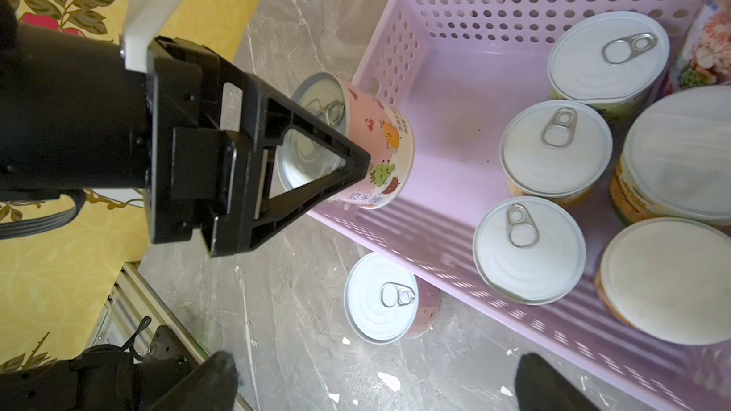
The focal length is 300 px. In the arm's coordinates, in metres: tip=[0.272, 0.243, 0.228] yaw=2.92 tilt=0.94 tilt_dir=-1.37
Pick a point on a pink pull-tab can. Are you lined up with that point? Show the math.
Pink pull-tab can: at (377, 136)
Where the gripper would land if lowered straight down: (487, 338)
Gap right in the image ≈ -0.025 m
Gap up in the image ≈ 0.113 m
Image right, in the arm's axes = (cos(yaw), sin(yaw)) = (cos(2.92), sin(2.92)) = (-0.976, 0.220)
Image up, in the arm's axes = (-sin(yaw), cos(yaw)) = (-0.220, -0.976)
Move = gap right × image right + gap up × image up = -0.025 × (-0.976, 0.220) + 0.113 × (-0.220, -0.976) = (0.000, -0.116) m
Goal = tip + move = (0.272, 0.243) + (0.000, -0.116) = (0.272, 0.127) m
Distance to move = √(0.000² + (-0.116)²) = 0.116 m
Lined up (within 0.02 m)? 0.116 ≥ 0.02, so no
